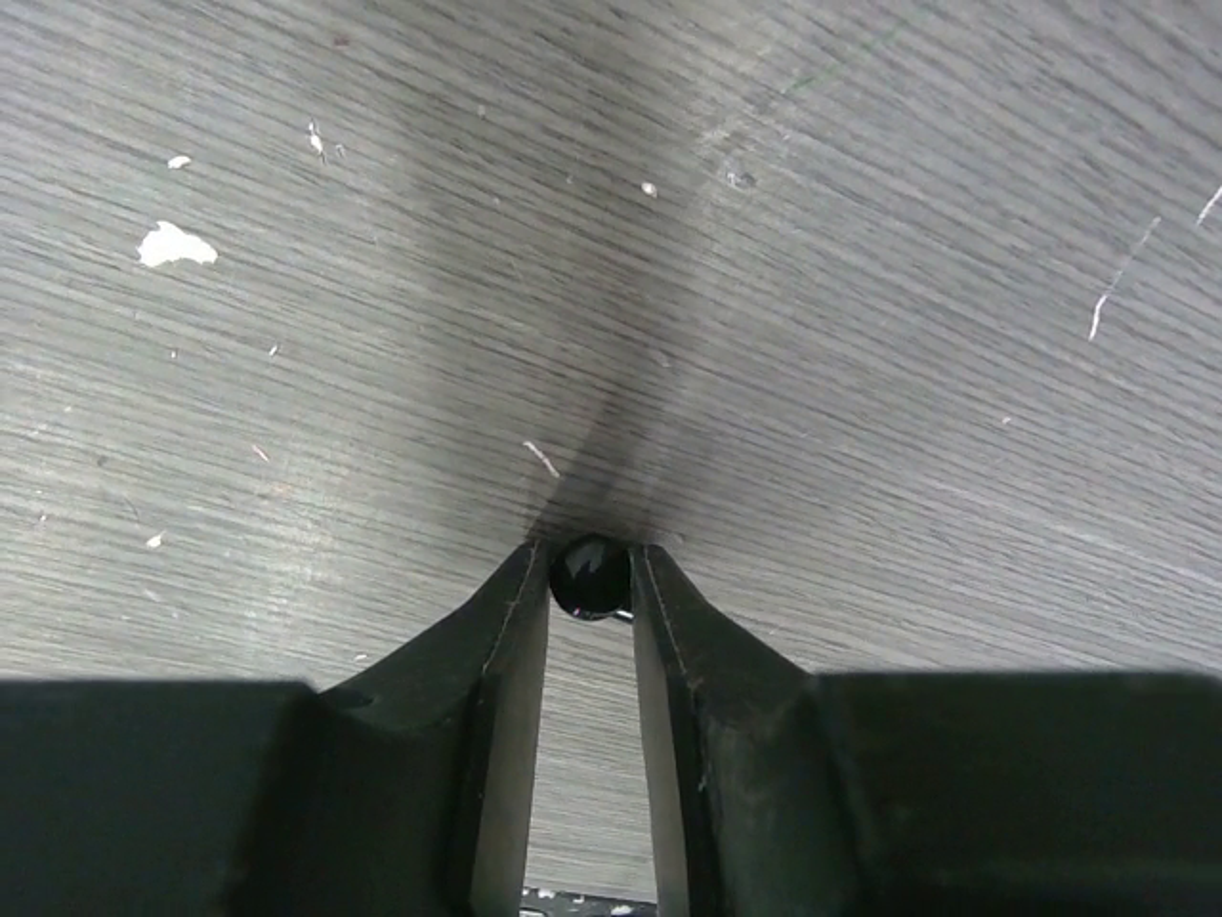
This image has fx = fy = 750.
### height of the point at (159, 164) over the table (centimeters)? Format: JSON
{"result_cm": 0.0}

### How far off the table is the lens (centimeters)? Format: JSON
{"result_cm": 10.4}

